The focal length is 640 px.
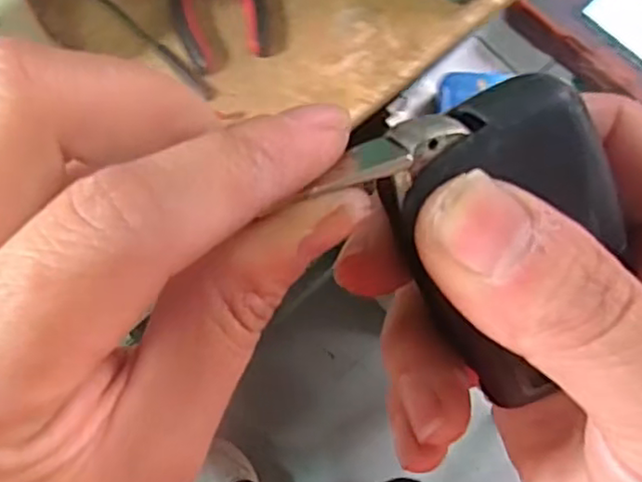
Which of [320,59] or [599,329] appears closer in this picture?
[599,329]

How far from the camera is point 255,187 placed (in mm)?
90

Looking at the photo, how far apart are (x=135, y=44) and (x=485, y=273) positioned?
36.0cm

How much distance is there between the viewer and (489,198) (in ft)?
0.33

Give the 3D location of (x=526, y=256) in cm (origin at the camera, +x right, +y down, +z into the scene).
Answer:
(2.8, 0.3, 10.1)

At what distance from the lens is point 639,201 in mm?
126

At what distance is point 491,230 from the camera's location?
10.0cm

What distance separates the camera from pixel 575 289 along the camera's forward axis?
0.10 m

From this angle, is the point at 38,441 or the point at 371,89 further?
the point at 371,89

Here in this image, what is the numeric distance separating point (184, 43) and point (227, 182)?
34.0cm

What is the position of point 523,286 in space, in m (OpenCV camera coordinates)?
(0.028, 0.007, 0.101)

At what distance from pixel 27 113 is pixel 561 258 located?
3.02 inches

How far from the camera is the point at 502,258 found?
3.97 inches

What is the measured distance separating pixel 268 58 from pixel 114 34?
9.9 cm

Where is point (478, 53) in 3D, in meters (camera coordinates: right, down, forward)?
(0.126, -0.157, 0.603)

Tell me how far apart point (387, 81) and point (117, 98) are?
34.0 centimetres

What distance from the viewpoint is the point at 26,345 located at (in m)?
0.07

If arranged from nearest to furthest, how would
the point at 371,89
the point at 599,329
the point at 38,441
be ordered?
the point at 38,441
the point at 599,329
the point at 371,89

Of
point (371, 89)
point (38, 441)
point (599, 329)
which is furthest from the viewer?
point (371, 89)

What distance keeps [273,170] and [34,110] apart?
0.109ft

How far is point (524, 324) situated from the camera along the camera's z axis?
0.10 m

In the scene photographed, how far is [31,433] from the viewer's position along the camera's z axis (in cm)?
7.8

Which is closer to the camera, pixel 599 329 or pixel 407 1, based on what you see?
pixel 599 329
